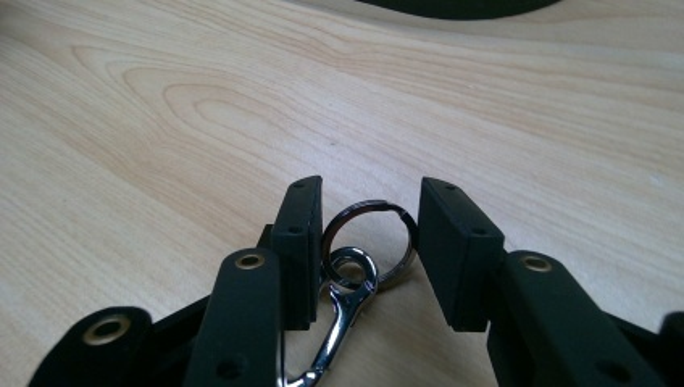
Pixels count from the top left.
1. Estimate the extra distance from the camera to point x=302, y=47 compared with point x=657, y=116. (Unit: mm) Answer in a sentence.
The gap is 41 millimetres.
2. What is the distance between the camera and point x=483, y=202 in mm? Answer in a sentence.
Point x=483, y=202 sits about 121 millimetres away.
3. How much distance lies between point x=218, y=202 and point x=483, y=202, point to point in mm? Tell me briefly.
Roughly 97 millimetres in a straight line.
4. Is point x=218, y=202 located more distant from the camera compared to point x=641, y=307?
Yes.
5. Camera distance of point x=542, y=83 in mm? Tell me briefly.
Close to 142 millimetres.
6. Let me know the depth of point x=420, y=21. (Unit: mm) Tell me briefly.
168 millimetres, roughly.
